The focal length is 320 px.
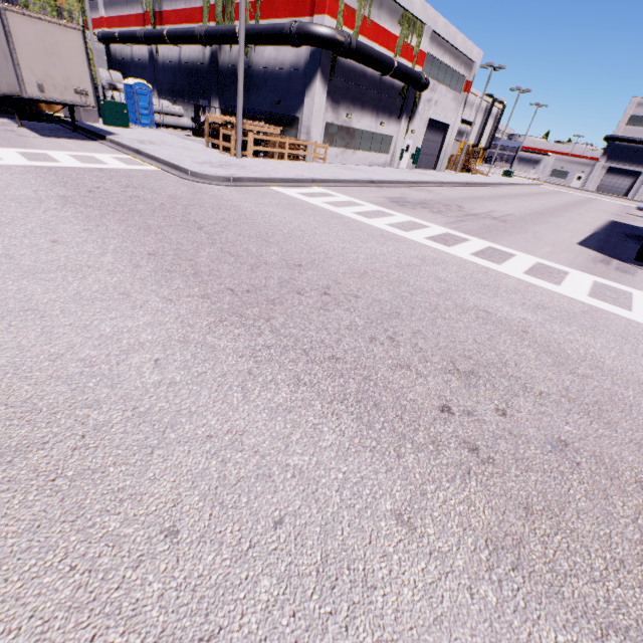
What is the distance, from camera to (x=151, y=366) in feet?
10.6

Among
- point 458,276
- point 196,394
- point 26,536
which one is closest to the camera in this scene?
point 26,536

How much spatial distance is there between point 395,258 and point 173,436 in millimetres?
6158

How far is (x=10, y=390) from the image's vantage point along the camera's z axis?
273 cm

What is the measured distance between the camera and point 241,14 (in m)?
13.6

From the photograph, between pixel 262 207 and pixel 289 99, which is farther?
pixel 289 99

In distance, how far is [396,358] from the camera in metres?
4.05

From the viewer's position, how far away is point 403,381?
12.1ft

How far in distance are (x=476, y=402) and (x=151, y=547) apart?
3.23m

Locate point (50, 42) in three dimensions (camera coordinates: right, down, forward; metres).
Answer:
(-10.73, -11.05, 12.74)

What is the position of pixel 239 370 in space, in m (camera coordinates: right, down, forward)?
(-0.87, 0.52, 3.40)

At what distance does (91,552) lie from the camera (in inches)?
73.9

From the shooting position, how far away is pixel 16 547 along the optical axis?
1.84 m

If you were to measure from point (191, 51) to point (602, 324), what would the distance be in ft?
115

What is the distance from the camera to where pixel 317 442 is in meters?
2.78

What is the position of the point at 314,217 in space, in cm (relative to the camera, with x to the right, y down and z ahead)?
(-20, -311, 960)

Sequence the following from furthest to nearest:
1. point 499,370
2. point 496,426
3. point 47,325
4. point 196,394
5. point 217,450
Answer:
1. point 499,370
2. point 47,325
3. point 496,426
4. point 196,394
5. point 217,450

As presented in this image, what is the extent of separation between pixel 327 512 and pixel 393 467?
70cm

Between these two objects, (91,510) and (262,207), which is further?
(262,207)

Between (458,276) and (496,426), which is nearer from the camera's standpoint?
(496,426)

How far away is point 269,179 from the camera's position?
42.7ft

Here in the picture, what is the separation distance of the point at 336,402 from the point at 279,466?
90 centimetres

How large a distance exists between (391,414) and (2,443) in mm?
3136
